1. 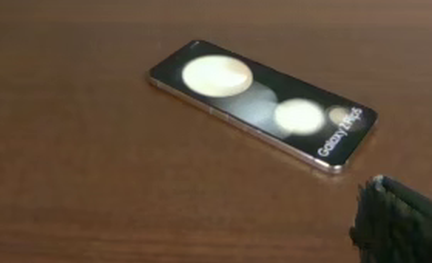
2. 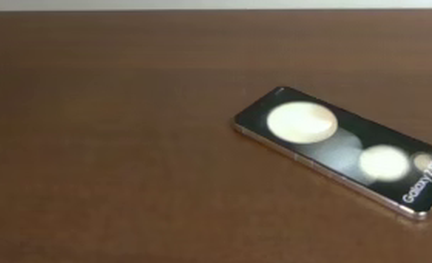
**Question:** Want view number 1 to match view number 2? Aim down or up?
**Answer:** up

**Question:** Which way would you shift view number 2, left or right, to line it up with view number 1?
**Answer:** left

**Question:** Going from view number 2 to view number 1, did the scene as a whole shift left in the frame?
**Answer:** yes

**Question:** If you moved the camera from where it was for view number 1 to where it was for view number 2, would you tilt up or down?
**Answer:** up

